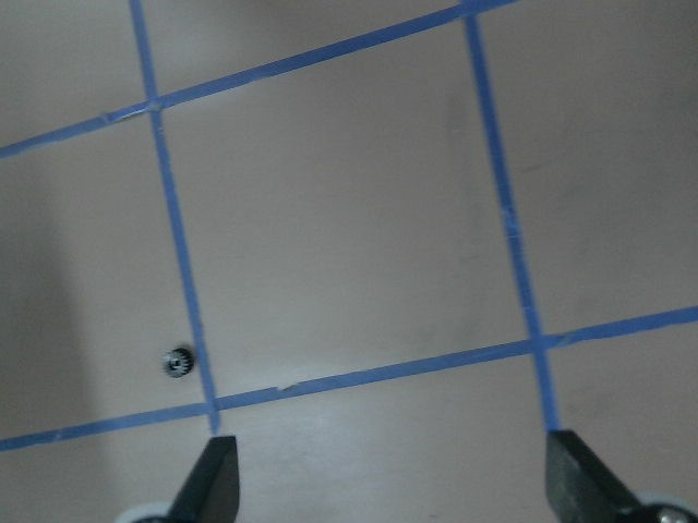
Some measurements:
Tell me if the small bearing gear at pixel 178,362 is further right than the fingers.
nope
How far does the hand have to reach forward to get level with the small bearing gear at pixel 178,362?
23 centimetres
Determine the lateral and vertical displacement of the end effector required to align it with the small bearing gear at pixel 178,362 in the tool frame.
left 15 centimetres and down 5 centimetres
